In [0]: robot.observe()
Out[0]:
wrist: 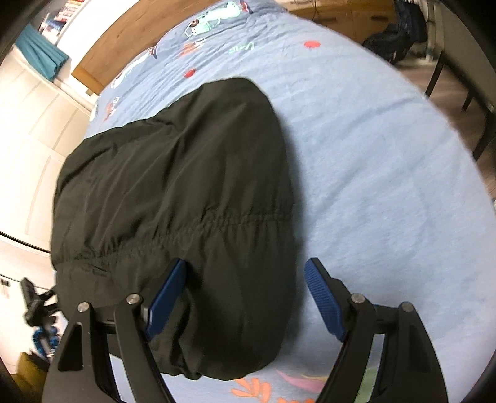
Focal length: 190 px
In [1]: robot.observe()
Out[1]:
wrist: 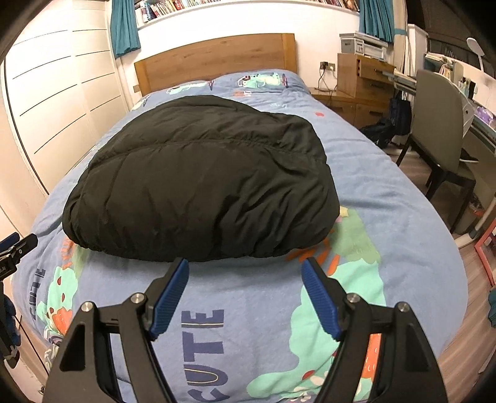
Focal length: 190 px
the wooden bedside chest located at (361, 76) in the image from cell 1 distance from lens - 1066 mm
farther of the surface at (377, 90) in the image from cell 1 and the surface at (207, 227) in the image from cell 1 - the surface at (377, 90) in the image from cell 1
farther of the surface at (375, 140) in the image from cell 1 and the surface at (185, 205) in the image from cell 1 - the surface at (375, 140) in the image from cell 1
